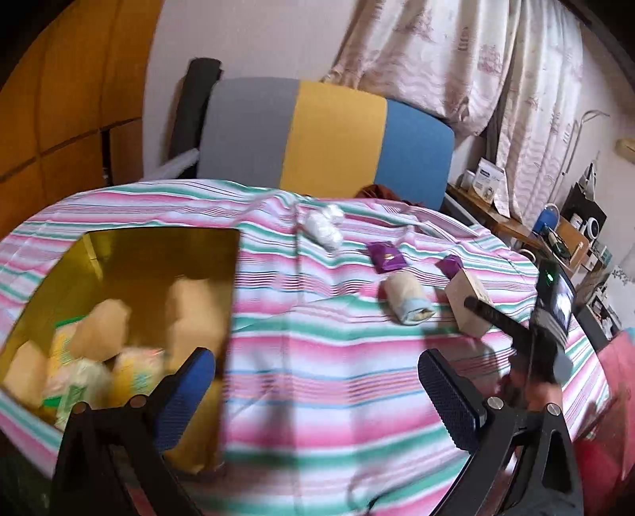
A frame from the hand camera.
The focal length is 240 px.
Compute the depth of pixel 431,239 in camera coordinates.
53.0 centimeters.
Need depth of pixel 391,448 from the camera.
17.0 centimeters.
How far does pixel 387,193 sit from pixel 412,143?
39.3 centimeters.
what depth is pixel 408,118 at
84.9 centimeters.
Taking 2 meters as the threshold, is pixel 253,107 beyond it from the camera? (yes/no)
No.
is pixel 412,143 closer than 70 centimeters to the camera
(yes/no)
No.
